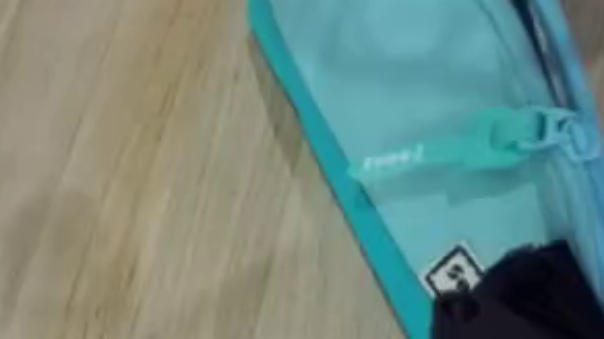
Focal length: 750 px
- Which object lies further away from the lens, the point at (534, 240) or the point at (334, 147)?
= point at (334, 147)
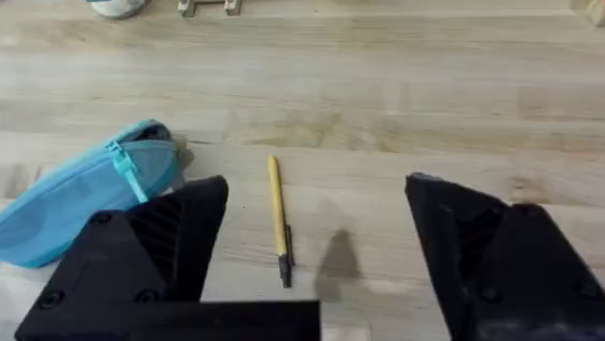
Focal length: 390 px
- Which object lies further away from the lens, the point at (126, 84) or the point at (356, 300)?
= point at (126, 84)
